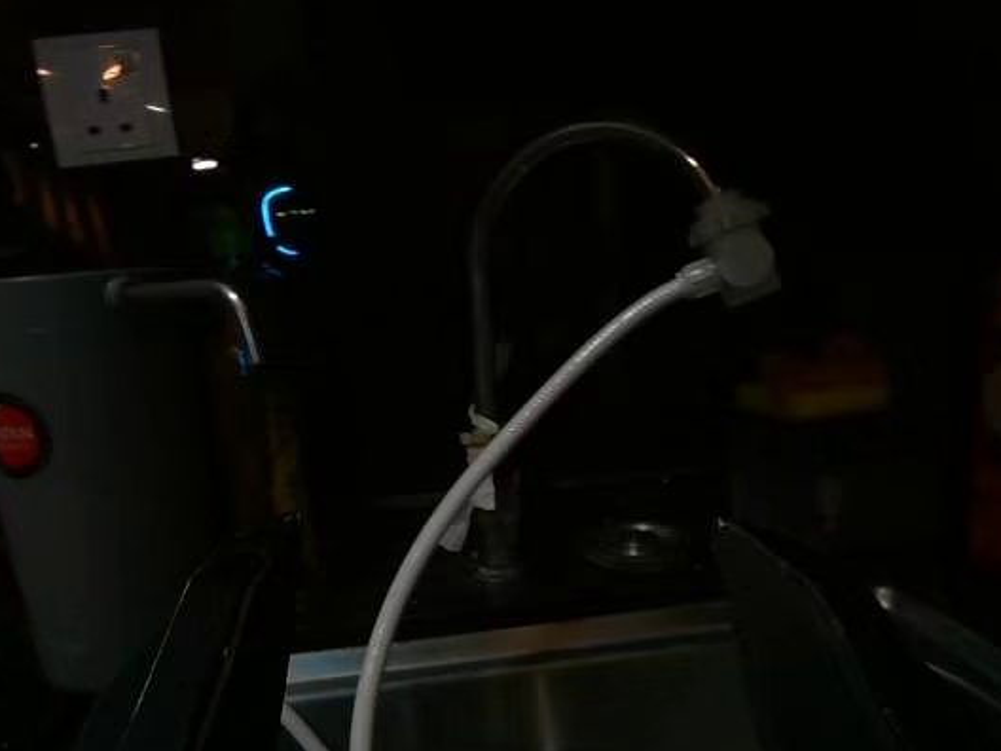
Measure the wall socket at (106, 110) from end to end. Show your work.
Real span ≈ 8.3 cm
Edges: (99, 32), (112, 162)
Span in pixels = √((112 − 99)² + (162 − 32)²) = 131 px
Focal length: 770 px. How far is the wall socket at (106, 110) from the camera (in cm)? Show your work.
Depth = focal length × real span / span in pixels = 770 × 8.3 / 131 = 48.8 cm
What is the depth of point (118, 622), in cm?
44.1
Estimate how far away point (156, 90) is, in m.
0.51
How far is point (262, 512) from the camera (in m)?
0.50
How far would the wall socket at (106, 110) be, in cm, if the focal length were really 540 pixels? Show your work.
Depth = focal length × real span / span in pixels = 540 × 8.3 / 131 = 34.2 cm
